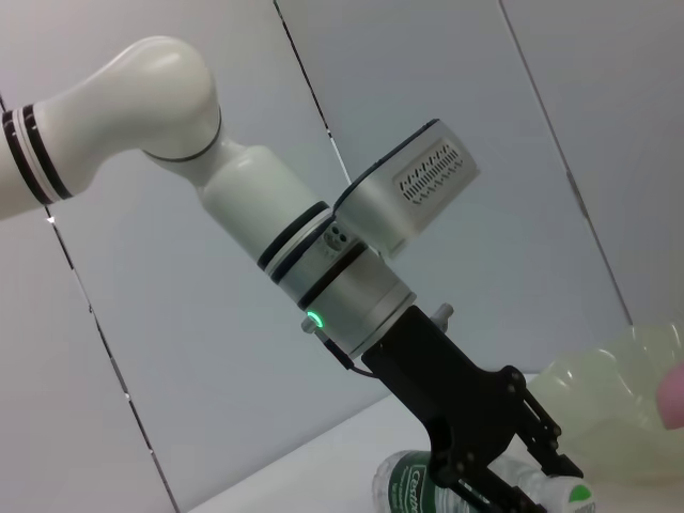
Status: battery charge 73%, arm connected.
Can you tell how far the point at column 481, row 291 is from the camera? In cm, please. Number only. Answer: 80.7
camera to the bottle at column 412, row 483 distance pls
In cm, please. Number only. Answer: 47.2
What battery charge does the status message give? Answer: The battery charge is 73%.
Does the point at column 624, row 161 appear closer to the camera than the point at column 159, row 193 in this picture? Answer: yes
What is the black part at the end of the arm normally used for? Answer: Gripping and picking up objects
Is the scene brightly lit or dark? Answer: Fairly brightly lit
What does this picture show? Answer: A white robot arm with a black gripper reaches down to a clear plastic bottle lying on a white surface, next to a pale translucent container.
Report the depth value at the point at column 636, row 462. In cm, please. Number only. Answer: 44.7
